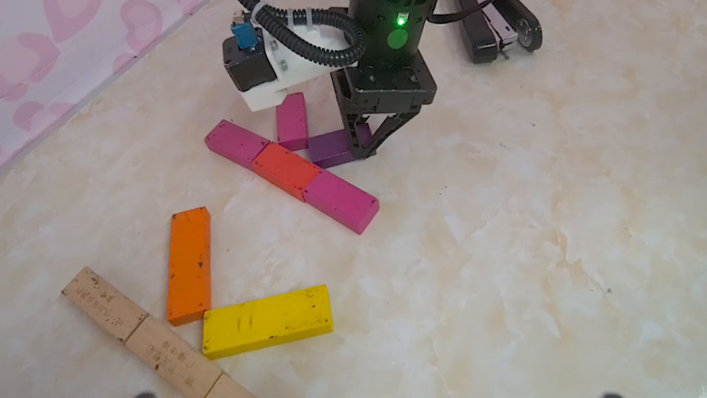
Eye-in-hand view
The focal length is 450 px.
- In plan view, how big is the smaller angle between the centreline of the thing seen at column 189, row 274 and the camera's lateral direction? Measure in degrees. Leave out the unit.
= 79
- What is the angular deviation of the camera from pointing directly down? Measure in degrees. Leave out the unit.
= 35
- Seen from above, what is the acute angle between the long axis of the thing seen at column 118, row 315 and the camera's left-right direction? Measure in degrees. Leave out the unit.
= 33
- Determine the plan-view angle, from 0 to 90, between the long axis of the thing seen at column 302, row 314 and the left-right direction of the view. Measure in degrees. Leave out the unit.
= 8
